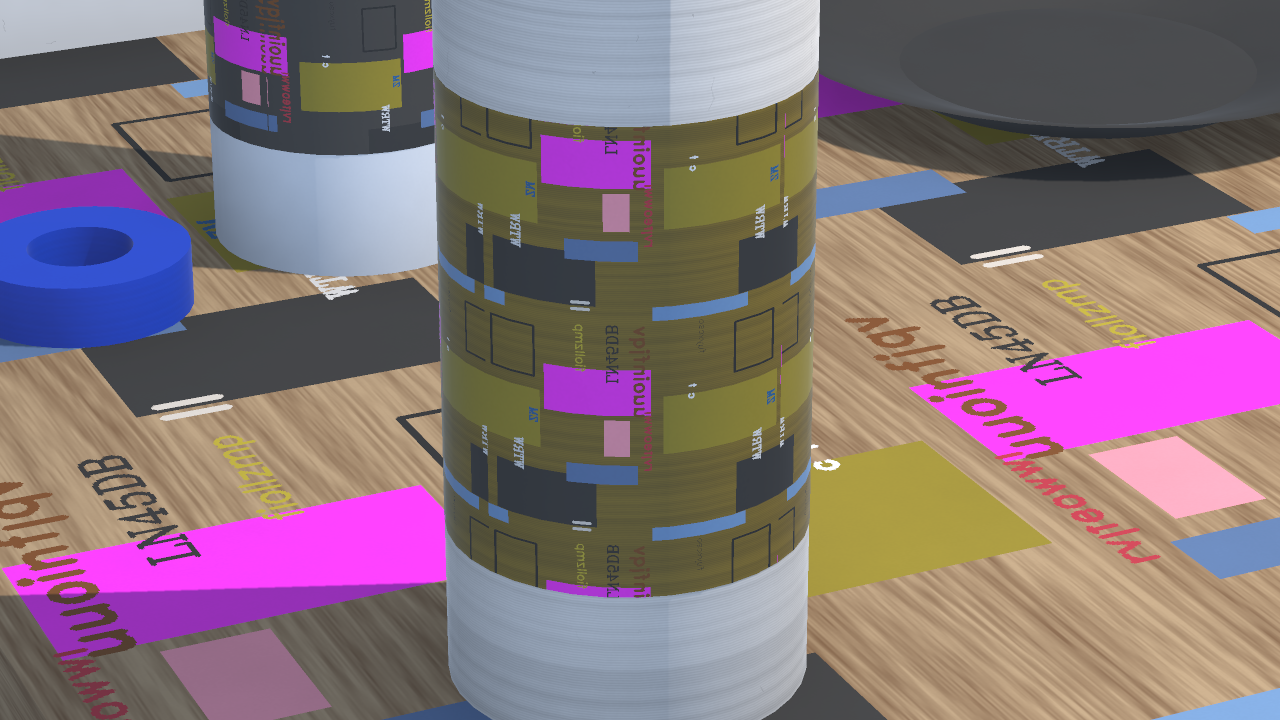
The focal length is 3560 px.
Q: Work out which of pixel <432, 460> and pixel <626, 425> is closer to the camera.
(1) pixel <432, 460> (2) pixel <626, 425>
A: (2)
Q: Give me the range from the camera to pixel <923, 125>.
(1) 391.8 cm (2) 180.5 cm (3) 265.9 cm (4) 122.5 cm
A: (4)
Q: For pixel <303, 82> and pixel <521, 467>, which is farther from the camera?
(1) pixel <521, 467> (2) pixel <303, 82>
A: (2)
